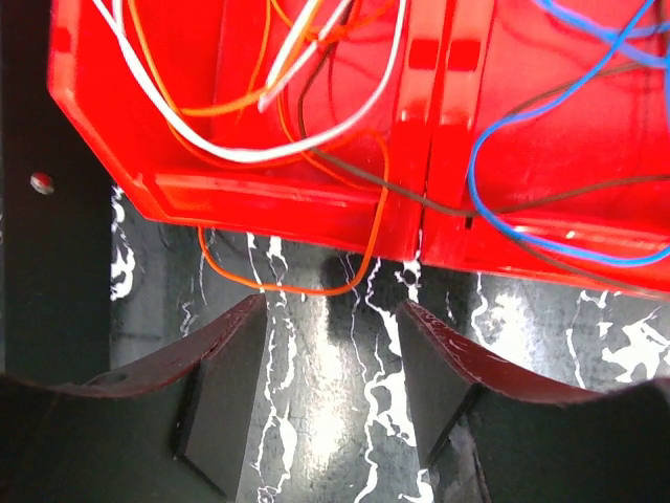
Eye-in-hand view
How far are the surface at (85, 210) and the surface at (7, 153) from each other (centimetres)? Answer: approximately 4 cm
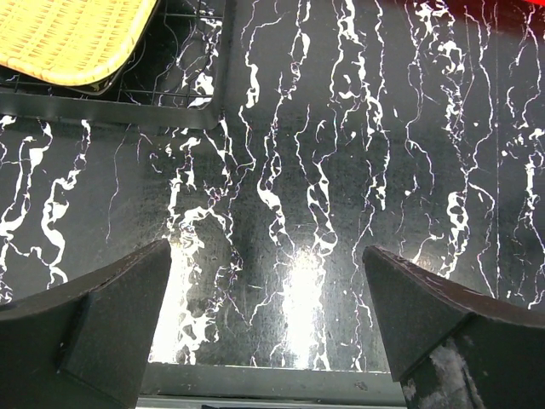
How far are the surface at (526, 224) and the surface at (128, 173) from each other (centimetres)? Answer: approximately 46 cm
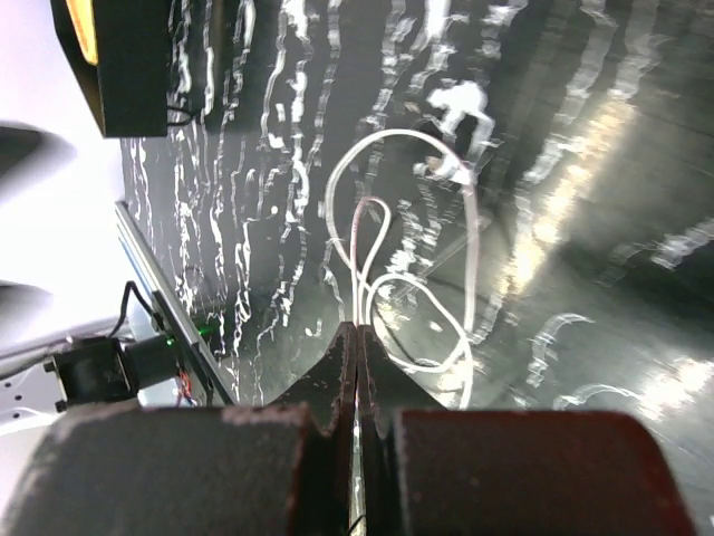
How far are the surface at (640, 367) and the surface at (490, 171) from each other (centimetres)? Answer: approximately 9 cm
